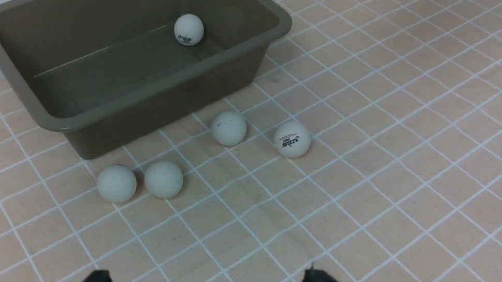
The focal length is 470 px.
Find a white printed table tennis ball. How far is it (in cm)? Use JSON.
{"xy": [115, 181], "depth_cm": 45.8}
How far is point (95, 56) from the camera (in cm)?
62.6
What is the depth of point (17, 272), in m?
0.44
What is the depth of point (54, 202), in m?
0.49
